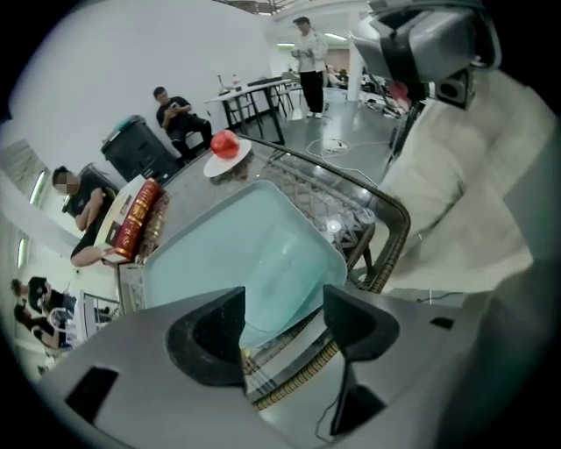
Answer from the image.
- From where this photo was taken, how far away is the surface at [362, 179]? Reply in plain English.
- Roughly 103 cm.
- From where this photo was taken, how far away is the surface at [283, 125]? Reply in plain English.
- Roughly 177 cm.
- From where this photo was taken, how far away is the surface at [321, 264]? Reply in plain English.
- Roughly 17 cm.
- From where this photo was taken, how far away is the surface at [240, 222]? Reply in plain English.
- Roughly 24 cm.
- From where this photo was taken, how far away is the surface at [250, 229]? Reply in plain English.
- Roughly 22 cm.
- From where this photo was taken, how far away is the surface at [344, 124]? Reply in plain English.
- Roughly 153 cm.
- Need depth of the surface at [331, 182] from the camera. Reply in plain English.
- It's roughly 26 cm from the lens.
